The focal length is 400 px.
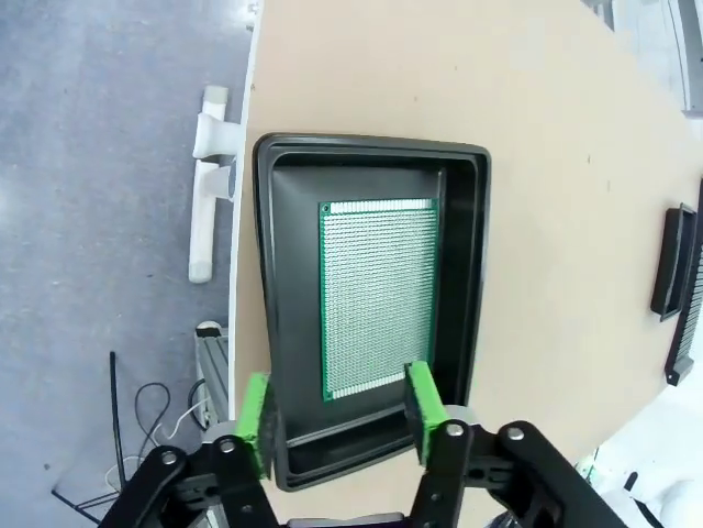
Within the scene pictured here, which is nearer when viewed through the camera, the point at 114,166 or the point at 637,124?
the point at 637,124

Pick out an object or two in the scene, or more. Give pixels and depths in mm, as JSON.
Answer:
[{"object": "BCB", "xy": [380, 297], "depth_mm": 238}]

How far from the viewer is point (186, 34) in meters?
0.870

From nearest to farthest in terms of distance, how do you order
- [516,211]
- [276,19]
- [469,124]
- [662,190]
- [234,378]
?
[276,19] → [234,378] → [469,124] → [516,211] → [662,190]

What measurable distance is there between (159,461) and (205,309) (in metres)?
1.036

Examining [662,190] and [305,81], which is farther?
[662,190]

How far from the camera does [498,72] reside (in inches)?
9.75

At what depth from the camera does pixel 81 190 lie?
2.751 feet

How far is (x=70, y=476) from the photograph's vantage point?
3.047ft

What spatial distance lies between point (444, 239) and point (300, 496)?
0.201m

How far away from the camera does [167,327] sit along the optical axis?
1.021 metres

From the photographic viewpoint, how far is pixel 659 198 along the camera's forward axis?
0.448 meters

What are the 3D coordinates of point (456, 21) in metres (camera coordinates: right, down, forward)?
(0.071, -0.164, 0.222)

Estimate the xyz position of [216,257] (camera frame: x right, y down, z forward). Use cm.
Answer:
(-36.5, -3.0, 104.9)

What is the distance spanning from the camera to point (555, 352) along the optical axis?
36.1 cm

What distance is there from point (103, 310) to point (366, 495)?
93.9cm

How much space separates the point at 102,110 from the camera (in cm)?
81.9

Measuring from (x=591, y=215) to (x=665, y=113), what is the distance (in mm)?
305
